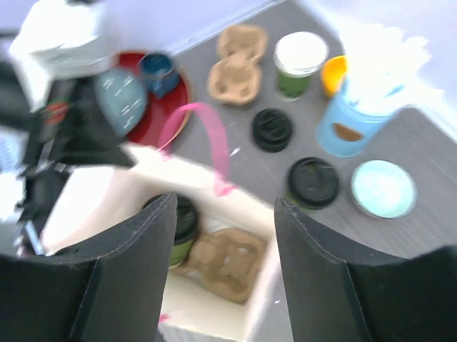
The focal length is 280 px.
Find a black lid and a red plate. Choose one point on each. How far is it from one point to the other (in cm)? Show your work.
Black lid: pixel (272, 126), depth: about 56.8 cm
Red plate: pixel (146, 132), depth: about 61.0 cm
Difference in the image plane: about 26.8 cm
Depth difference = 61.0 - 56.8 = 4.2 cm
Total distance = sqrt(difference in the image plane^2 + depth difference^2) = sqrt(26.8^2 + 4.2^2) = 27.1 cm
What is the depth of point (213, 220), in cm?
48.6
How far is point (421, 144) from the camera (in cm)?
59.4
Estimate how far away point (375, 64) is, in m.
0.460
